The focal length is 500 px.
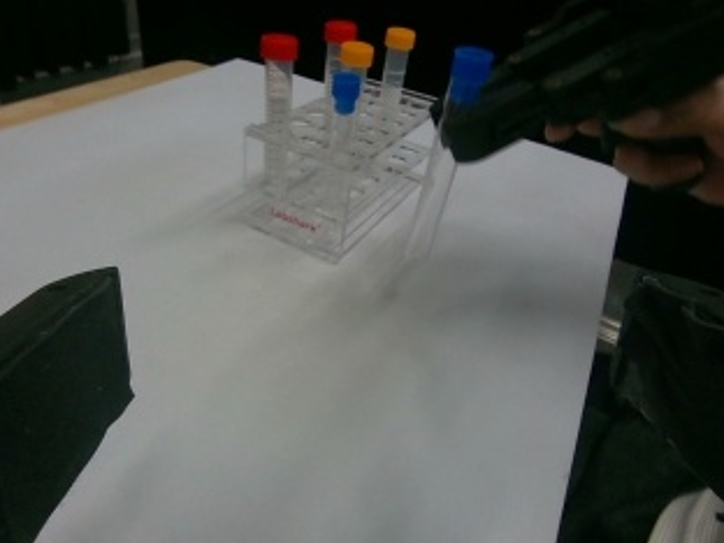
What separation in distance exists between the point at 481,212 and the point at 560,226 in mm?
65

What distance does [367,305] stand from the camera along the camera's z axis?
30.8cm

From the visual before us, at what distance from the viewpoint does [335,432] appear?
232mm

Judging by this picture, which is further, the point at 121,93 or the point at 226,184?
the point at 121,93

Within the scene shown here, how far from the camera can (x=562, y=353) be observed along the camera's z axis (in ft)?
0.98

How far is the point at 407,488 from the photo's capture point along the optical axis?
21.6cm

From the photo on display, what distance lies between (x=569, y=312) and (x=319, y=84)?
433mm

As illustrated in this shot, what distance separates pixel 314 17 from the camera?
113.2cm

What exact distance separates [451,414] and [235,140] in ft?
1.10

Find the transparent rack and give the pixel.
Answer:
(330, 205)

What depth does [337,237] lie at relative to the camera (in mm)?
336

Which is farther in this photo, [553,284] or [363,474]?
[553,284]

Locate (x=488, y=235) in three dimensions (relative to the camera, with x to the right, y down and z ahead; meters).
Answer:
(0.096, -0.028, 0.396)

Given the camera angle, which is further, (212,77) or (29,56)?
(29,56)

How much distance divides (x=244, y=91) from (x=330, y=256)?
0.33 m

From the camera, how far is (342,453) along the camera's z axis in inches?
8.81

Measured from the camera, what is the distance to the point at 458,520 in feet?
0.68

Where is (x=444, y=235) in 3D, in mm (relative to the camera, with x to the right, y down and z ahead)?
(61, -27, 386)
